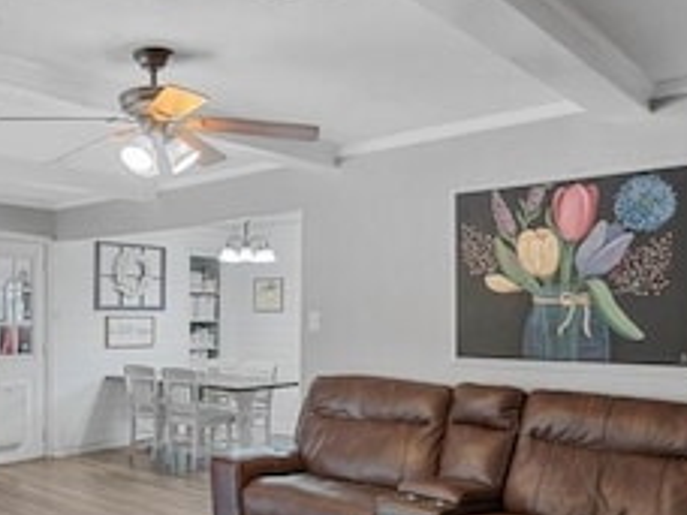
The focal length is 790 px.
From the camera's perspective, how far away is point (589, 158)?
13.2 feet

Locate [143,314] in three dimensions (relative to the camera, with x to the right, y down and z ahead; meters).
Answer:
(-2.06, 0.59, 7.69)

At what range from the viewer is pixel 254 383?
21.5ft

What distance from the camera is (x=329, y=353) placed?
4.93 meters

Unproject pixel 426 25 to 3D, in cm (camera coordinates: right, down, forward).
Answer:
(26, -81, 295)

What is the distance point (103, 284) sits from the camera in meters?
7.27

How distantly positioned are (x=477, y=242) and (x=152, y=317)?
4390 millimetres

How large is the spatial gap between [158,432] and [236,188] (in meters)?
2.47

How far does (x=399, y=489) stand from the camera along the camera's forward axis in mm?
3674

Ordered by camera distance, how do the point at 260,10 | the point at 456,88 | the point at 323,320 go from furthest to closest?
1. the point at 323,320
2. the point at 456,88
3. the point at 260,10

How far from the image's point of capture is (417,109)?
13.6ft

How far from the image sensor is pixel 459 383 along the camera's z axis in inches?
169

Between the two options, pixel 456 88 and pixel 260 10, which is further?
pixel 456 88

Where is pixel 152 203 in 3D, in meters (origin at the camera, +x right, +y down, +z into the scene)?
(-1.53, -0.41, 6.02)

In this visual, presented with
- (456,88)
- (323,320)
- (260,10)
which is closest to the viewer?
(260,10)

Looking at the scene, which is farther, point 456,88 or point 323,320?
point 323,320

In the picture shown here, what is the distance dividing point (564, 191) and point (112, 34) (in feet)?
7.59

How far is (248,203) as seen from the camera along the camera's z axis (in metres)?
5.37

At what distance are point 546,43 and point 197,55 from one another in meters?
1.28

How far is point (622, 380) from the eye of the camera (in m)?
3.92

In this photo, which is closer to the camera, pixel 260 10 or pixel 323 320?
pixel 260 10

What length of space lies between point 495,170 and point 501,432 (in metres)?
1.34

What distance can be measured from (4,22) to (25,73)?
1.33ft
